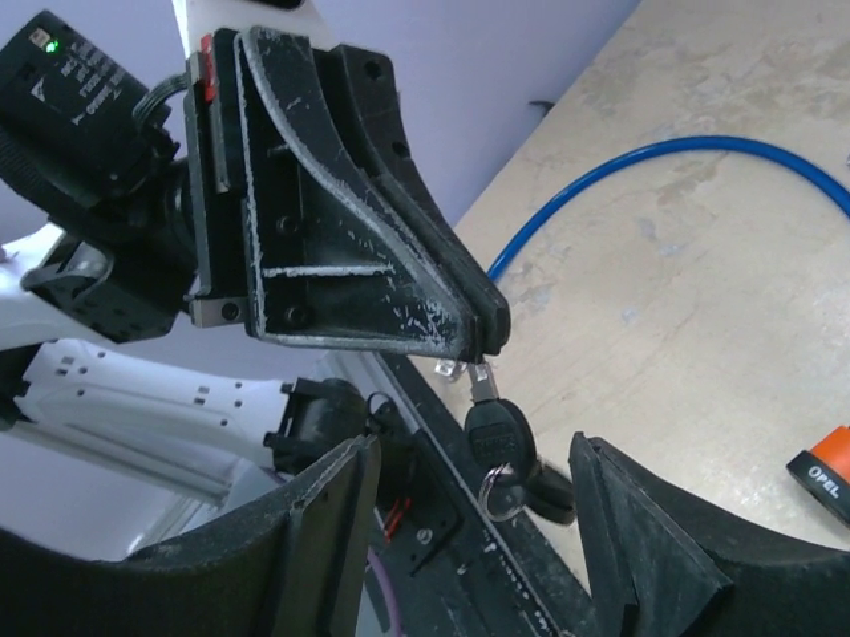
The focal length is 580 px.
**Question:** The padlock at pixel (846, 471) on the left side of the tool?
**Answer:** no

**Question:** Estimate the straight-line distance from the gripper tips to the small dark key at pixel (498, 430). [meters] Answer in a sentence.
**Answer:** The small dark key at pixel (498, 430) lies roughly 0.007 meters from the fingertips.

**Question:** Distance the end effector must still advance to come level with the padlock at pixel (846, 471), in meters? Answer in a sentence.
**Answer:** Along where the gripper points, the separation between its tips and the padlock at pixel (846, 471) is 0.075 meters.

